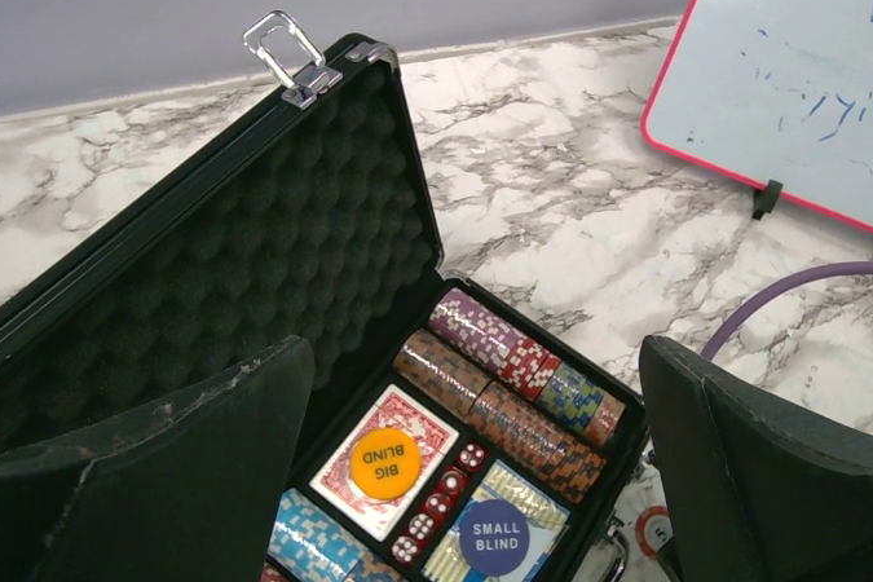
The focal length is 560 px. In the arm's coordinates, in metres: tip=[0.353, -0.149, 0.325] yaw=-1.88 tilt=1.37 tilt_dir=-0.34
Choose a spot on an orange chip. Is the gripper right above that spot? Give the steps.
Orange chip: pixel (384, 466)
Spot straight below the gripper: (443, 491)
Gap right in the picture ≈ -0.043 m
Gap up in the picture ≈ 0.015 m
Picture right, in the arm's axes = (cos(yaw), sin(yaw)) = (cos(-1.88), sin(-1.88)) = (-0.304, -0.953)
Picture up, in the arm's axes = (-sin(yaw), cos(yaw)) = (0.953, -0.304)
Move = gap right · picture right + gap up · picture up = -0.043 · (-0.304, -0.953) + 0.015 · (0.953, -0.304) = (0.027, 0.036) m
Target = tip + move = (0.353, -0.149) + (0.027, 0.036) = (0.380, -0.113) m
Distance to move = √(0.027² + 0.036²) = 0.045 m
Lined up (within 0.02 m)? 0.045 ≥ 0.02, so no
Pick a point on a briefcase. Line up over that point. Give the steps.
Briefcase: pixel (475, 436)
Spot straight below the gripper: (443, 491)
Gap right in the picture ≈ 0.021 m
Gap up in the picture ≈ 0.039 m
Picture right, in the arm's axes = (cos(yaw), sin(yaw)) = (cos(-1.88), sin(-1.88)) = (-0.304, -0.953)
Picture up, in the arm's axes = (-sin(yaw), cos(yaw)) = (0.953, -0.304)
Move = gap right · picture right + gap up · picture up = 0.021 · (-0.304, -0.953) + 0.039 · (0.953, -0.304) = (0.031, -0.032) m
Target = tip + move = (0.353, -0.149) + (0.031, -0.032) = (0.384, -0.181) m
Distance to move = √(0.031² + (-0.032)²) = 0.045 m
Already lined up (within 0.02 m)? 0.045 ≥ 0.02, so no
